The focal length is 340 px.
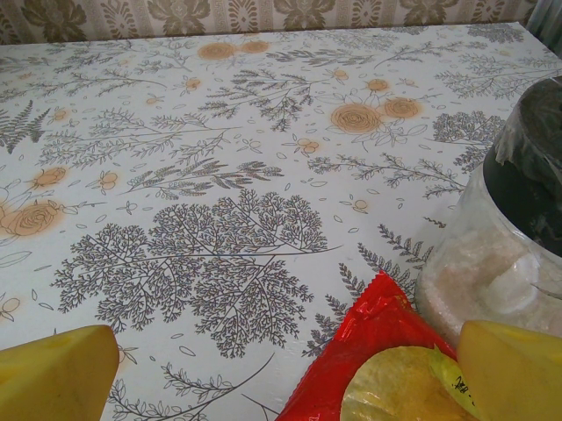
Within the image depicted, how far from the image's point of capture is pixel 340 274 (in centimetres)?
18.8

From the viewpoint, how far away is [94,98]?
0.31 m

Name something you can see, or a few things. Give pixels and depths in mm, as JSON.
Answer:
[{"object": "dark lid", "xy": [532, 189], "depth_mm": 94}, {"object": "red packet", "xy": [386, 342], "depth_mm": 145}]

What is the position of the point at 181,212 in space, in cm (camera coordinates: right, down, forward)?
(-6.6, 0.2, 22.0)

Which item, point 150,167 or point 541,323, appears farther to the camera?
point 150,167

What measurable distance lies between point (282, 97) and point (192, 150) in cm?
9.6

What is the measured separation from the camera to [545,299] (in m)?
0.12

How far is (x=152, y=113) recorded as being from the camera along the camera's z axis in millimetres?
293

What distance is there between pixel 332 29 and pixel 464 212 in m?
0.33

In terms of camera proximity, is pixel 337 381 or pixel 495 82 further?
pixel 495 82

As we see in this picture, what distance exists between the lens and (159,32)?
404 mm

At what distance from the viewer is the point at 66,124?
0.29m

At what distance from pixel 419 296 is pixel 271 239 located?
8.6 cm

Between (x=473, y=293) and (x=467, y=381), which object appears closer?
(x=467, y=381)

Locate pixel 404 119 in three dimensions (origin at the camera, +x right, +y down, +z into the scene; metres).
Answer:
(0.098, -0.073, 0.276)

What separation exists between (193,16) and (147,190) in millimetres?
263

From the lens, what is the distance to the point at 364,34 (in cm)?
37.9

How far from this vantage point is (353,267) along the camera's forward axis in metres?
0.19
